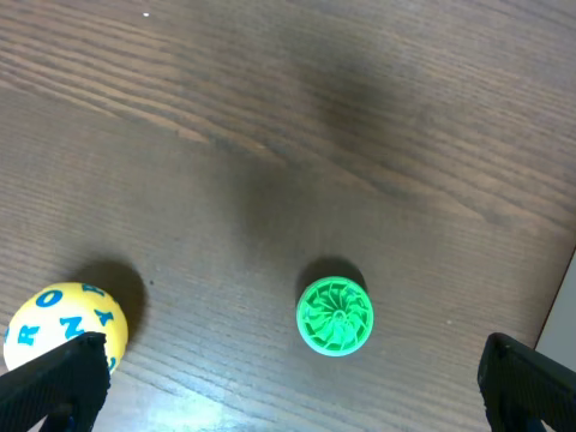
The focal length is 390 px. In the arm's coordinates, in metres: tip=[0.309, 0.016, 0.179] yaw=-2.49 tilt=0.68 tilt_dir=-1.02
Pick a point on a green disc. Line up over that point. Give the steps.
Green disc: pixel (335, 311)
Going straight down, the gripper lands at: (264, 319)
Offset right in the picture ≈ 0.045 m
Offset up in the picture ≈ 0.007 m
Picture right, in the arm's axes = (cos(yaw), sin(yaw)) = (cos(-2.49), sin(-2.49)) = (-0.795, -0.606)
Picture up, in the arm's axes = (-sin(yaw), cos(yaw)) = (0.606, -0.795)
Move = offset right × picture right + offset up × picture up = 0.045 × (-0.795, -0.606) + 0.007 × (0.606, -0.795) = (-0.032, -0.033) m
Goal = tip + move = (0.309, 0.016) + (-0.032, -0.033) = (0.277, -0.017) m
Distance to move = √((-0.032)² + (-0.033)²) = 0.046 m
Lined up before moving (within 0.02 m)? 0.046 ≥ 0.02, so no
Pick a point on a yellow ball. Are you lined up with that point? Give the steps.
Yellow ball: pixel (71, 310)
Going straight down, the gripper lands at: (264, 319)
Offset right in the picture ≈ -0.112 m
Offset up in the picture ≈ 0.007 m
Picture right, in the arm's axes = (cos(yaw), sin(yaw)) = (cos(-2.49), sin(-2.49)) = (-0.795, -0.606)
Picture up, in the arm's axes = (-sin(yaw), cos(yaw)) = (0.606, -0.795)
Move = offset right × picture right + offset up × picture up = -0.112 × (-0.795, -0.606) + 0.007 × (0.606, -0.795) = (0.093, 0.062) m
Goal = tip + move = (0.309, 0.016) + (0.093, 0.062) = (0.402, 0.078) m
Distance to move = √(0.093² + 0.062²) = 0.112 m
Lined up (within 0.02 m)? 0.112 ≥ 0.02, so no
